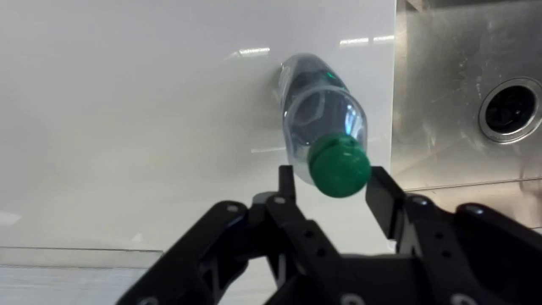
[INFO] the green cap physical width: 1 inch
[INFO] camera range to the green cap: 6 inches
